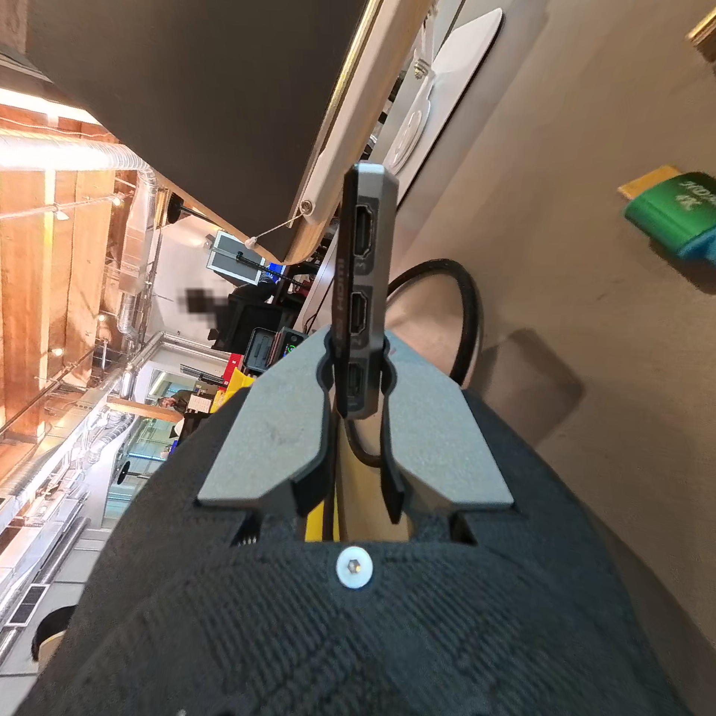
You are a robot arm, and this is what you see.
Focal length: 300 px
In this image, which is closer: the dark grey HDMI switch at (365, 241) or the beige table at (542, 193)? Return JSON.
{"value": "dark grey HDMI switch"}
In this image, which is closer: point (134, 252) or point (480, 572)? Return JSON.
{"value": "point (480, 572)"}
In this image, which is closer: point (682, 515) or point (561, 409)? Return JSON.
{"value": "point (682, 515)"}
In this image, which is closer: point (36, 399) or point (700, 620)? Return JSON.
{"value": "point (700, 620)"}
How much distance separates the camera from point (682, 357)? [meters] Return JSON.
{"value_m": 0.084}
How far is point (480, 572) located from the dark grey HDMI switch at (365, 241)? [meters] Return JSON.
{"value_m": 0.089}
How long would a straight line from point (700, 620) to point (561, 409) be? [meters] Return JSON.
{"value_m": 0.058}
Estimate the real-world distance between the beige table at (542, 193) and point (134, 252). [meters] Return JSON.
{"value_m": 6.148}
